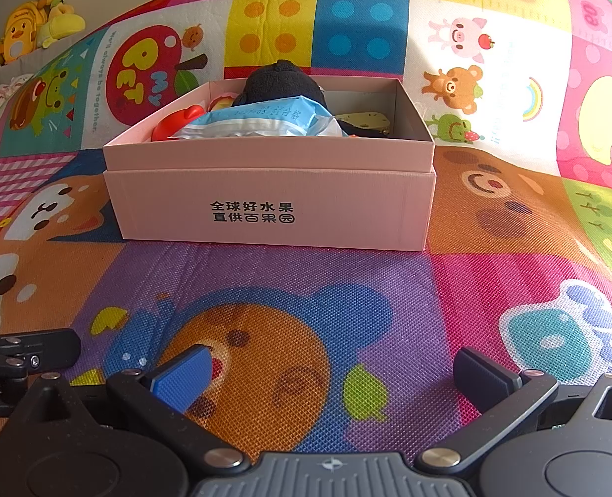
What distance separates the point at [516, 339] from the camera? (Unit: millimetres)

150 millimetres.

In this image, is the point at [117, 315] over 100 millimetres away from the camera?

Yes.

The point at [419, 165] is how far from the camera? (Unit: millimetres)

178 millimetres.

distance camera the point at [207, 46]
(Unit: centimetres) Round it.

37 centimetres.

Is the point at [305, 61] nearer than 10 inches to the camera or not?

No.

